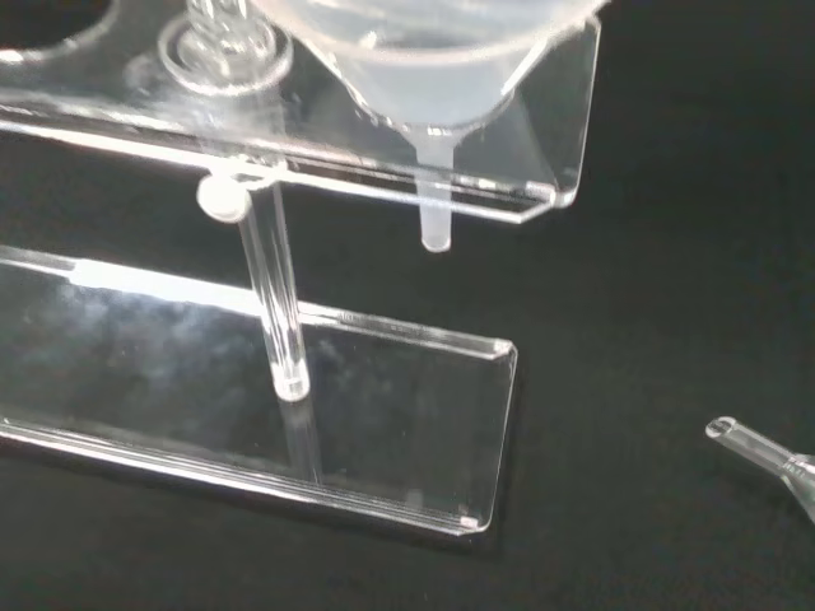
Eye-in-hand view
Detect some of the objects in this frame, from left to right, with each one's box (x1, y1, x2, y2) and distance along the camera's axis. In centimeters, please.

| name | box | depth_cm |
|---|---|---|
| clear acrylic stand | [0, 0, 600, 535] | 36.6 |
| clear glass tube | [239, 185, 309, 402] | 26.6 |
| glass separatory funnel | [705, 416, 815, 522] | 34.4 |

